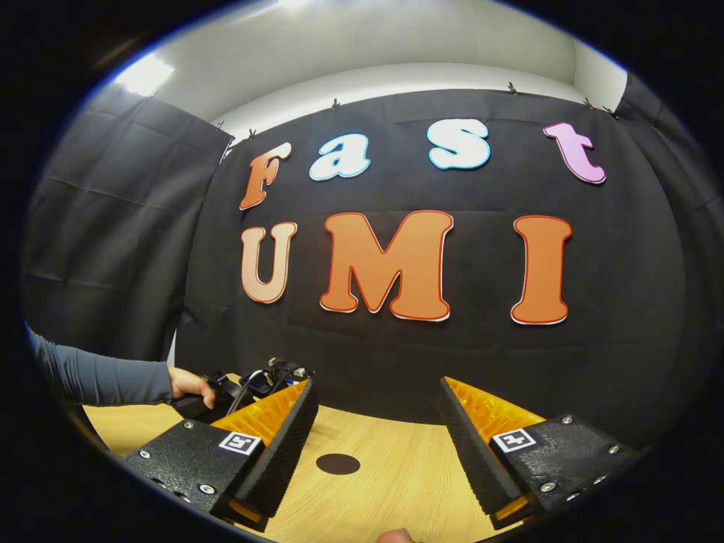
What depth would a depth sensor at the camera report for the spot at pixel <178, 284>? Measure in cm. Roughly is fine.
83 centimeters

what's the real distance the spot at pixel <454, 451> to the spot at pixel <346, 314>
Measure in cm. Roughly is fine.
49 centimeters

How long would a straight line from the spot at pixel <400, 230> to the spot at pixel <445, 140> be? Measure in cm. Roughly is fine.
35 centimeters

Say the depth of the spot at pixel <543, 289>. Measure in cm. Roughly is fine.
45 centimeters

